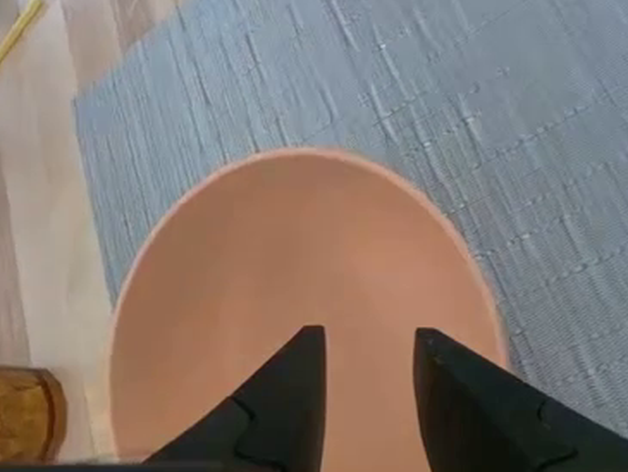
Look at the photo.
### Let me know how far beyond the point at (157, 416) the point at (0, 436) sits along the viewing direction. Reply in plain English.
9.0 cm, approximately.

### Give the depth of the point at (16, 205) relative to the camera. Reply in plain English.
The camera is 41.2 cm from the point at (16, 205).

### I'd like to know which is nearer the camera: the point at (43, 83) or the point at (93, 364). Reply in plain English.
The point at (93, 364) is in front.

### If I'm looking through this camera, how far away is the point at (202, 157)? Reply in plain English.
32.4 cm.

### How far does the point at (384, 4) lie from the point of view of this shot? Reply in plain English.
Somewhere near 28.1 cm.

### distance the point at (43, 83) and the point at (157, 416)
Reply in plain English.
The distance is about 31.7 cm.

